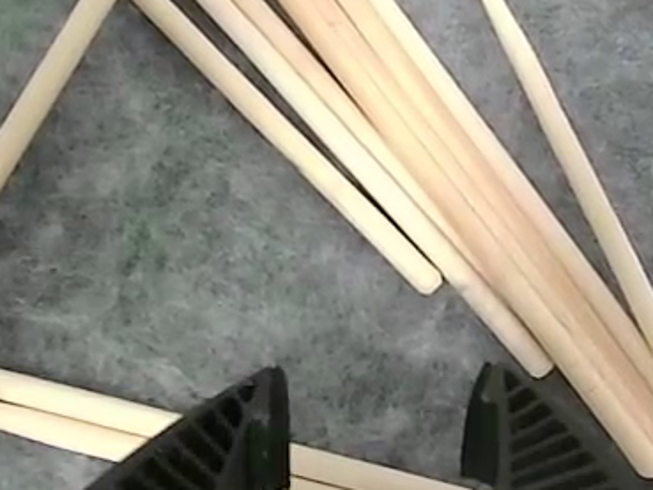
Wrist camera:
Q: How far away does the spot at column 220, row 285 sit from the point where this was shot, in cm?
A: 16.2 centimetres.
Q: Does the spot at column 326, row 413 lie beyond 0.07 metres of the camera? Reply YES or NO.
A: YES.
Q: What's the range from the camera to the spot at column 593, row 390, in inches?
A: 6.3 inches.
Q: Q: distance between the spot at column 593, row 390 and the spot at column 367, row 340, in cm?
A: 4.7 centimetres.
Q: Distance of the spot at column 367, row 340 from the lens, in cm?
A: 16.3 centimetres.
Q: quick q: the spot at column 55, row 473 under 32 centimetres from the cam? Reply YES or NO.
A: YES.
